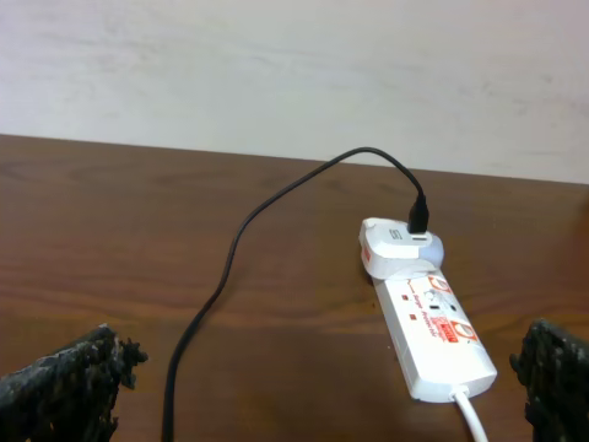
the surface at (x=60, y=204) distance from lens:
45 cm
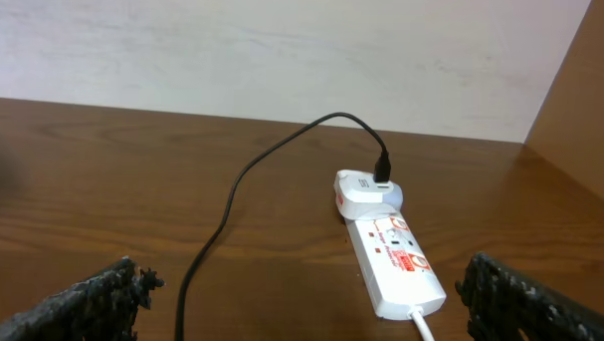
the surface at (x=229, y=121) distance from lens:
60 cm
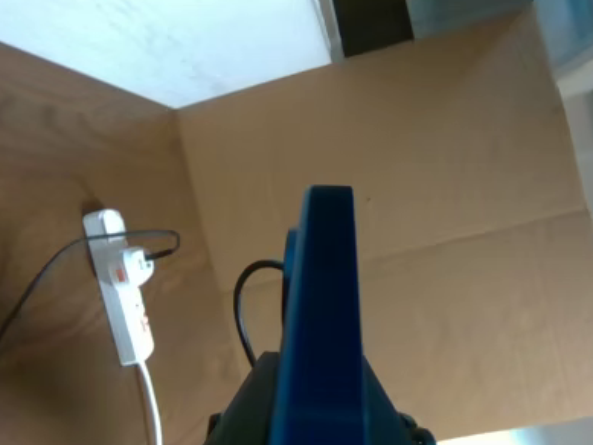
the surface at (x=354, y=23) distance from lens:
97 cm
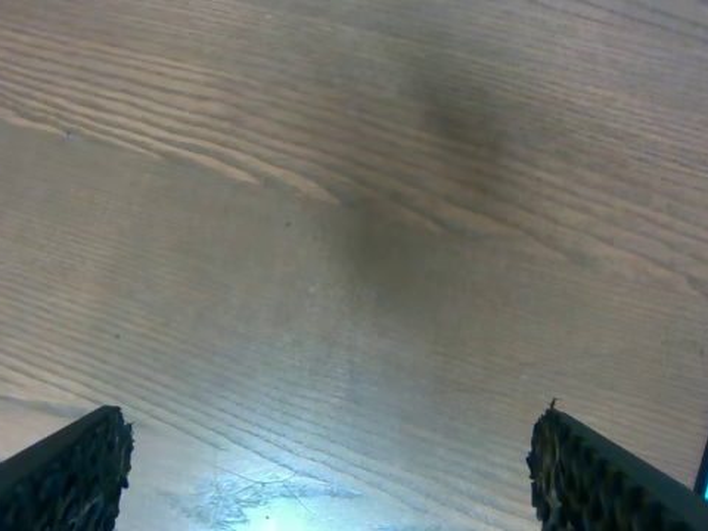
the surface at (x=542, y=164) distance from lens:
35 cm
